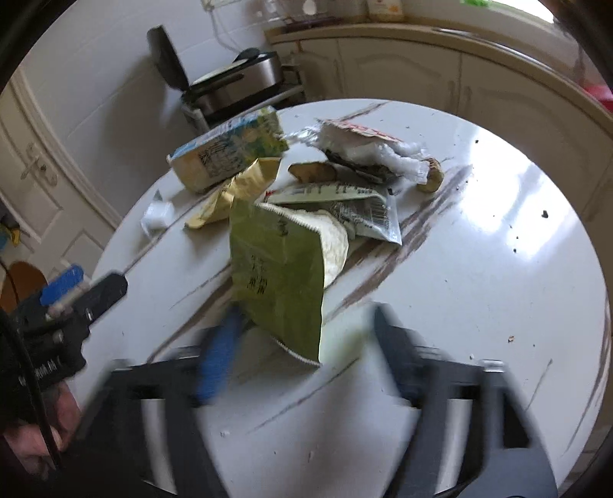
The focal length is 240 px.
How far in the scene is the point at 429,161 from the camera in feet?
0.514

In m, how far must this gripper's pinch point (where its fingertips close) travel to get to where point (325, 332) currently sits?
0.018

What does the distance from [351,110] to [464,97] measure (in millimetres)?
409

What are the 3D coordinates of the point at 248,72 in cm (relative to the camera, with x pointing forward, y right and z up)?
(62.2, -19.0, 59.3)

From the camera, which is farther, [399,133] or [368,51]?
[368,51]

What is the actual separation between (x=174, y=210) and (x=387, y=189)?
223 millimetres

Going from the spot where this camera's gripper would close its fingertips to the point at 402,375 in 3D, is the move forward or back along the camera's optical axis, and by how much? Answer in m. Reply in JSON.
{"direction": "back", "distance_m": 0.062}

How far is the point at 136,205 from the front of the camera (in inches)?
11.12

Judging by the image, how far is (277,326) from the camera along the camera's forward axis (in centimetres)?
11.9

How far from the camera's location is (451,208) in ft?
0.520

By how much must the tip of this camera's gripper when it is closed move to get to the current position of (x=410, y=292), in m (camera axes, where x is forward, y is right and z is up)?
(0.004, 0.064, 0.009)

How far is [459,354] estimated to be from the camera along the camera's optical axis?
0.340ft

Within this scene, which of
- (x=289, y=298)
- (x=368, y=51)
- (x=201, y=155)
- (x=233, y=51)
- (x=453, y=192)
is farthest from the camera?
(x=233, y=51)

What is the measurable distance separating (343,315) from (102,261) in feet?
1.027

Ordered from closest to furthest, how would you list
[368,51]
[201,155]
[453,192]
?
[453,192] < [201,155] < [368,51]

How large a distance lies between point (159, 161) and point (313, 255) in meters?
1.115

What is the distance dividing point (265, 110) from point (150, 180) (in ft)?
3.259

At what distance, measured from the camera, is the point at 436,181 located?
16.0cm

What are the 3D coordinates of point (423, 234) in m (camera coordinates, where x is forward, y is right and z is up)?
(0.153, 0.085, 0.009)

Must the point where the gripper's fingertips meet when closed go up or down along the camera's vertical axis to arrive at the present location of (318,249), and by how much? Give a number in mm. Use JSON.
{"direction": "up", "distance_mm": 36}

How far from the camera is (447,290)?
0.127 metres

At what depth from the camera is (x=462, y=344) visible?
0.106 metres

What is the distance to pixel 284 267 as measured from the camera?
0.103 meters

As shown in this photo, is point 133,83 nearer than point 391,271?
No

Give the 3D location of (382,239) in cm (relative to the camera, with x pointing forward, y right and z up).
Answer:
(15.9, 5.5, 0.5)

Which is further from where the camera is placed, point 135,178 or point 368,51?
point 135,178

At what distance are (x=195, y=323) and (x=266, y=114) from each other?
0.658 ft
